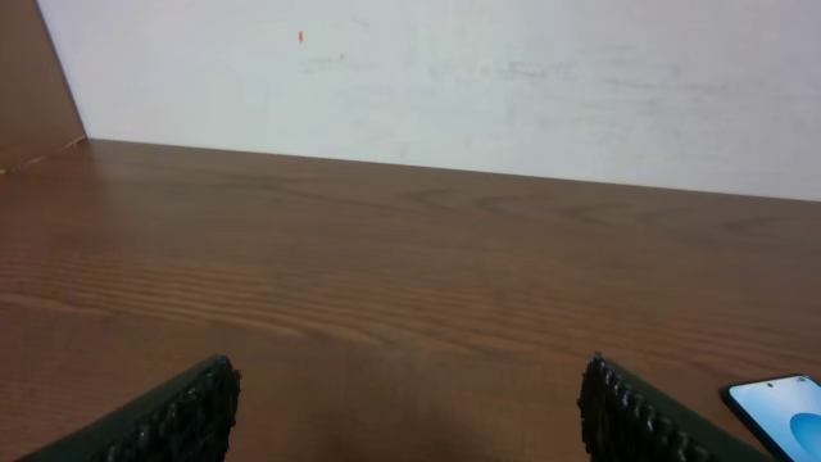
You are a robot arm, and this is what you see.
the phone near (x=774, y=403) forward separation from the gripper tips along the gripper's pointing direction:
13.1 cm
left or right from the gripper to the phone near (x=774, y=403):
right
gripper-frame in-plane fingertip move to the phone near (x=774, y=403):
24.7 cm to the right; 15.7 cm down
